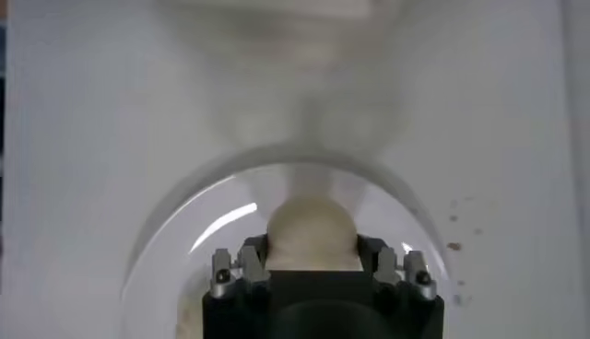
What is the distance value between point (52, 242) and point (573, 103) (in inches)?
23.40

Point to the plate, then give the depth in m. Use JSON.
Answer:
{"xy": [184, 239], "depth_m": 0.302}

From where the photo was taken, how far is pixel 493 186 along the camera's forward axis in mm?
347

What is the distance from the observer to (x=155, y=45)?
0.318 metres

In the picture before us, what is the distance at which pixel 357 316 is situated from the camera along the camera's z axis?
12.6 centimetres

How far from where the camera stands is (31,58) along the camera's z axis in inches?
12.03

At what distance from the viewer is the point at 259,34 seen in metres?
0.329

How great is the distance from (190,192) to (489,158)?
33.8 cm

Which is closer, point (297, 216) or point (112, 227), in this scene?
point (297, 216)

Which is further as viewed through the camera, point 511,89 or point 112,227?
point 511,89

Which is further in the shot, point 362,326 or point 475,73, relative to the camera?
point 475,73

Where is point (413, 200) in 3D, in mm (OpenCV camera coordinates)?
(129, 33, 338)

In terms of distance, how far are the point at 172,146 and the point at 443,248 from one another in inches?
12.47

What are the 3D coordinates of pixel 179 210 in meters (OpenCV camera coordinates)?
(-0.118, 0.039, 0.297)

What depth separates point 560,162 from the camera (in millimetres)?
353

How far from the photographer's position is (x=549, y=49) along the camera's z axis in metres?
0.361

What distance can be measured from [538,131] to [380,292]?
340mm

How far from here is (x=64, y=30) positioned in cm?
31.0
